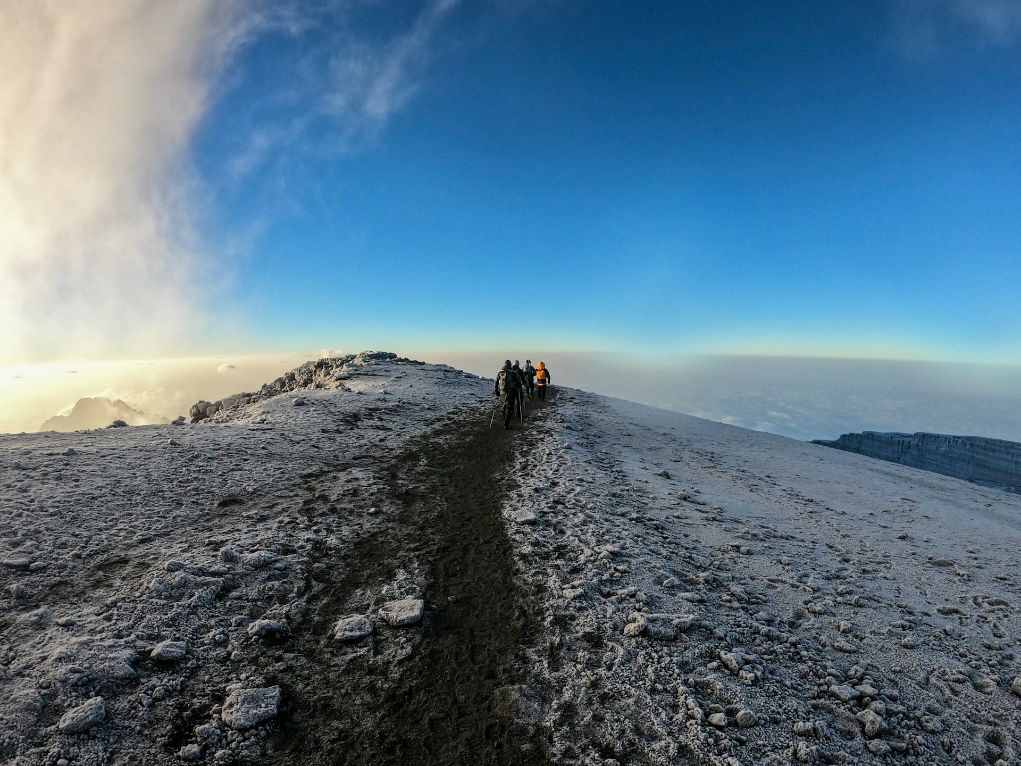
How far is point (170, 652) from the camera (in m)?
4.527
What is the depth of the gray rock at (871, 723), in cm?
402.3
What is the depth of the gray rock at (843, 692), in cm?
444.1
